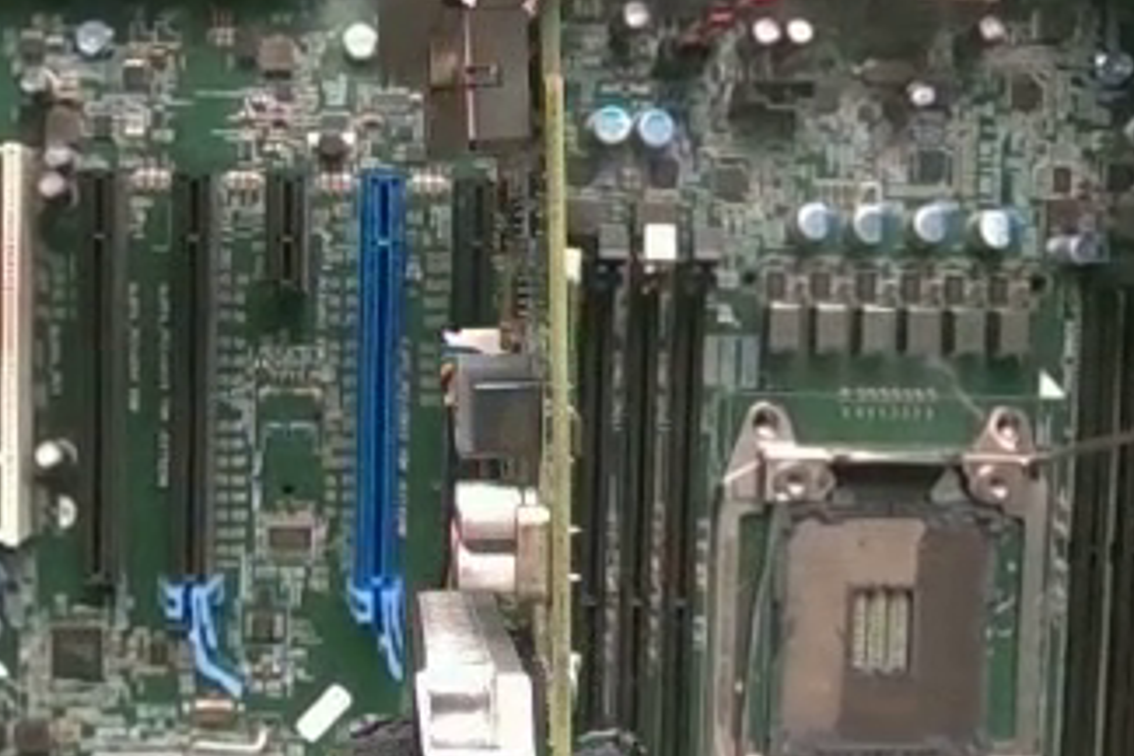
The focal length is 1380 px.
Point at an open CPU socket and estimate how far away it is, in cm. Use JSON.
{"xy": [876, 631], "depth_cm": 31.4}
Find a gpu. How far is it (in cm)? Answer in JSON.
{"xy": [481, 743], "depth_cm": 13.1}
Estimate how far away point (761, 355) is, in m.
0.31
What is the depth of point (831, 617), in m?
0.31
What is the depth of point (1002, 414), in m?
0.31
